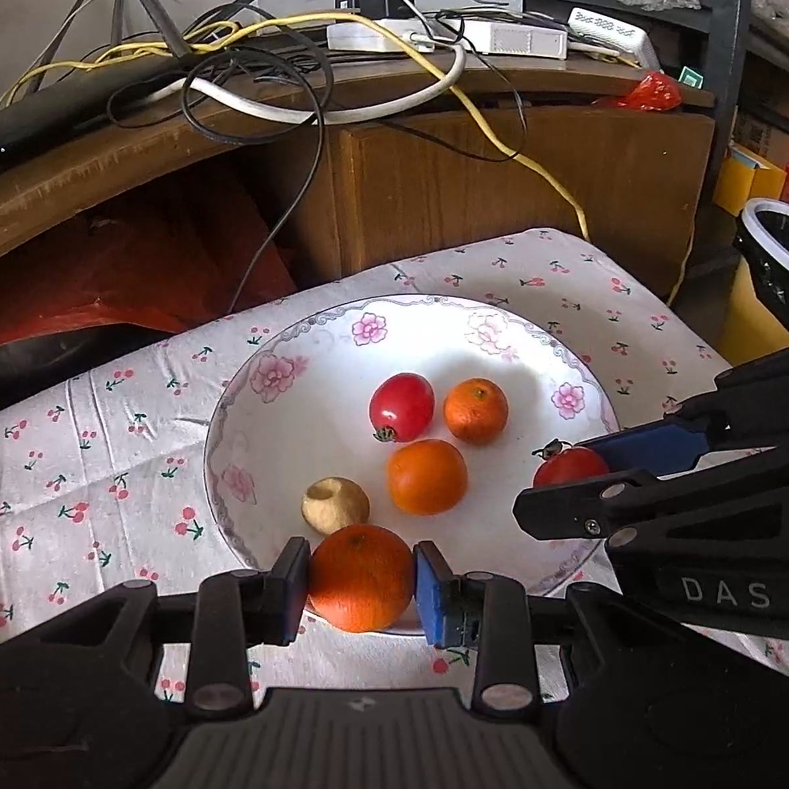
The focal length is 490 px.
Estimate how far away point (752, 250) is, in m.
0.389
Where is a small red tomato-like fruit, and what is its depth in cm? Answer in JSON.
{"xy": [569, 461], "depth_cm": 15.7}
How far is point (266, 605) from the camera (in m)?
0.106
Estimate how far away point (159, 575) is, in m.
0.203
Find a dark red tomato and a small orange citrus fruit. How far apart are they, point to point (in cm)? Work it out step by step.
Dark red tomato: pixel (403, 402), depth ≈ 22.1 cm
Small orange citrus fruit: pixel (477, 405), depth ≈ 21.6 cm
Difference across the image ≈ 3.3 cm
Depth difference = 22.1 - 21.6 = 0.5 cm
Straight-line distance = √(difference across the image² + depth difference²) = √(3.3² + 0.5²) = 3.3 cm
